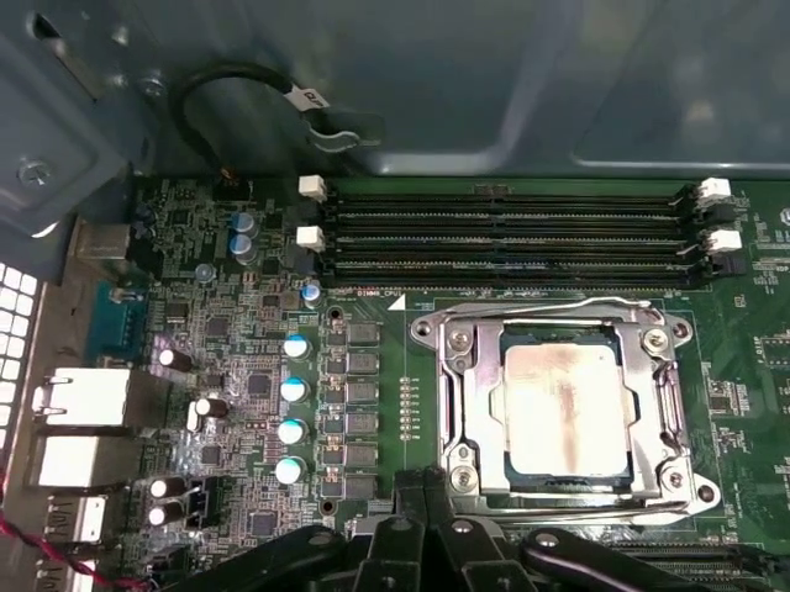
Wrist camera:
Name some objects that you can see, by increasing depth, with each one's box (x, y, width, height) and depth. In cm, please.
- black cable: [168, 63, 164, 116]; 14.1 cm
- silver CPU processor: [411, 297, 310, 228]; 16.3 cm
- green motherboard: [125, 179, 665, 392]; 16.9 cm

